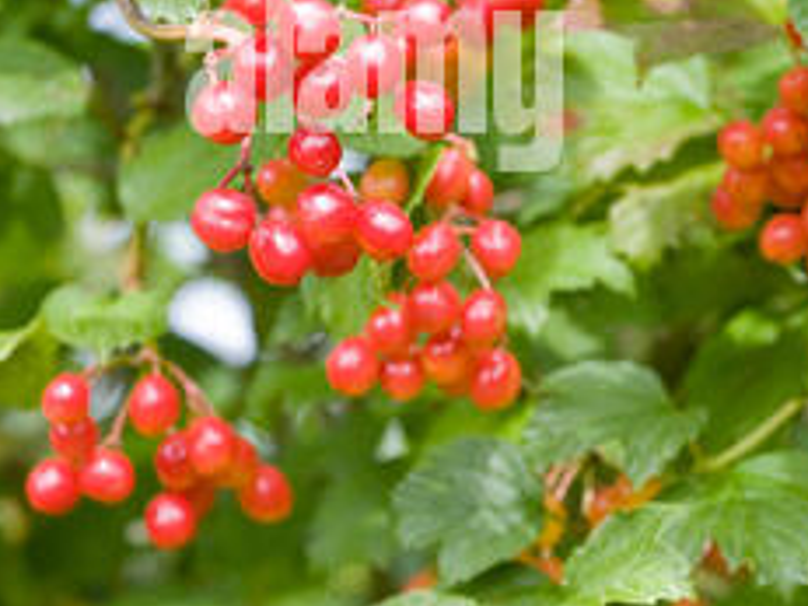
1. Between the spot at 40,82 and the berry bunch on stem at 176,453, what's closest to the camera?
the berry bunch on stem at 176,453
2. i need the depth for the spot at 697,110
about 48.2 cm
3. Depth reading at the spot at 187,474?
about 45.8 cm
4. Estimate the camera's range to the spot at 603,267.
about 47.4 cm
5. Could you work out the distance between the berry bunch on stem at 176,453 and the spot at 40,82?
about 10.5 cm
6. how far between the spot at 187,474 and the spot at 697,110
about 11.4 cm
